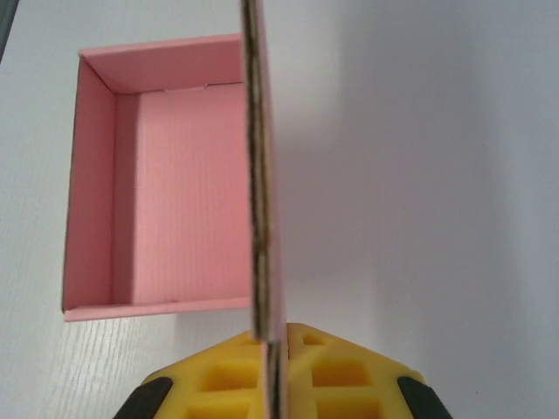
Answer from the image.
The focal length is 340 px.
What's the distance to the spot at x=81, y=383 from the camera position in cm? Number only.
23
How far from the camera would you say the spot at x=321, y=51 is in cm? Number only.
31
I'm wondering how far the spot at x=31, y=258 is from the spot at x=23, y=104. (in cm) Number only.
14
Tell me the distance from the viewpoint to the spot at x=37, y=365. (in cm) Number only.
24
